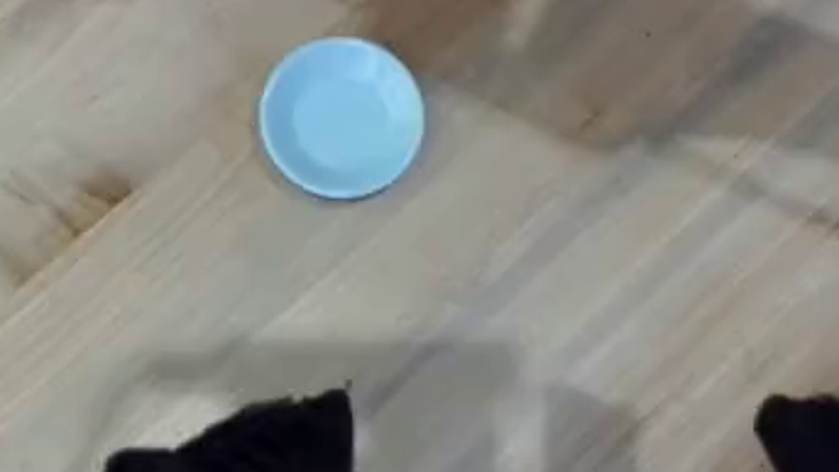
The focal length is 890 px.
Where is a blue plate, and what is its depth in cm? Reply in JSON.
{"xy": [343, 118], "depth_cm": 43.5}
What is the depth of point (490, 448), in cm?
43.4
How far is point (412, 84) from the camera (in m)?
0.431
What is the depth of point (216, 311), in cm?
42.9
